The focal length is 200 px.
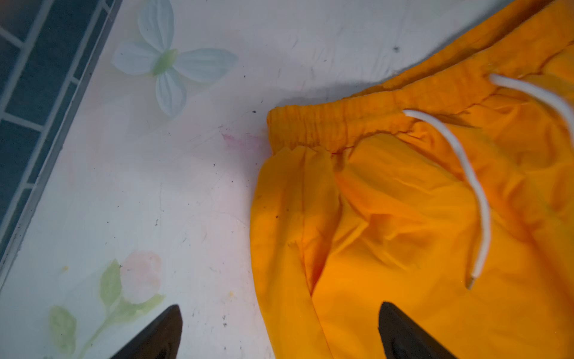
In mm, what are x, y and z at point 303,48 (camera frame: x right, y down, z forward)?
(24, -140, 208)

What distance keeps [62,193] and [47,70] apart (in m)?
0.118

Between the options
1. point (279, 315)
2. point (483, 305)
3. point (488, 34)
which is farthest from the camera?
point (488, 34)

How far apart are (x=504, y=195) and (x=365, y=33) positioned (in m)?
0.193

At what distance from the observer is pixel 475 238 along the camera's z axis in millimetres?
177

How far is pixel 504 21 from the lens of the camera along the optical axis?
20.2 cm

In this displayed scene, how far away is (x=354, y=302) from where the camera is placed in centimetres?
17.4

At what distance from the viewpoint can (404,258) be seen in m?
0.171

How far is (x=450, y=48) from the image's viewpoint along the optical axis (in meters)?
0.206

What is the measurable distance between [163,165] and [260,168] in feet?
0.317

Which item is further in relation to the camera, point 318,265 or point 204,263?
point 204,263

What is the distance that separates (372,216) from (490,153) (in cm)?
11.5

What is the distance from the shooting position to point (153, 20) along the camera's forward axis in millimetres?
204

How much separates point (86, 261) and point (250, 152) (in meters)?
0.181

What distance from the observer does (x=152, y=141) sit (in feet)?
0.647

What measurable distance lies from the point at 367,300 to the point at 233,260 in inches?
4.87

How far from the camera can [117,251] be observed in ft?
0.624

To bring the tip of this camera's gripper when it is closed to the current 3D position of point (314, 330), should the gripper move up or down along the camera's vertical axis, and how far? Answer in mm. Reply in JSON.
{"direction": "down", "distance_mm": 51}

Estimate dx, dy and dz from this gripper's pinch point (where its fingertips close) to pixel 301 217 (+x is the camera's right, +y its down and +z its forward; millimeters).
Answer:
(18, -31, 75)

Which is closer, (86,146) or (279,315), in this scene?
(279,315)

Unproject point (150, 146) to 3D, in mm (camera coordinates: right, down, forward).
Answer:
(-127, -43, 197)

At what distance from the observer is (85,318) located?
0.186 metres

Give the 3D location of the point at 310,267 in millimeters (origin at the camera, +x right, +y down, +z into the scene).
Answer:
(25, 59, 171)

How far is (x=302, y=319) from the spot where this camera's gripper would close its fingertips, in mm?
81

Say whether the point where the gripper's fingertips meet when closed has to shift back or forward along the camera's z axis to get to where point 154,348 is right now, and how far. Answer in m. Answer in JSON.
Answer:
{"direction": "back", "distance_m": 0.023}

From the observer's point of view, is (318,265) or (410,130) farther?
(410,130)

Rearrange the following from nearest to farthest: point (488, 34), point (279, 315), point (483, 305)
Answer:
1. point (279, 315)
2. point (483, 305)
3. point (488, 34)
